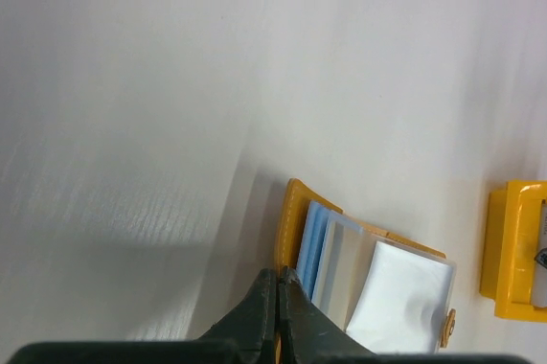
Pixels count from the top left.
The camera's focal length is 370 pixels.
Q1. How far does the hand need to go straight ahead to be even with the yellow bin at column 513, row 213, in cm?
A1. 13.3

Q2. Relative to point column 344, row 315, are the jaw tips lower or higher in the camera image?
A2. higher

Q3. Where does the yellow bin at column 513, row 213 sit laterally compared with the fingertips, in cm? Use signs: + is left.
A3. -20.4

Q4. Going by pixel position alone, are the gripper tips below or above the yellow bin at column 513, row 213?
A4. below

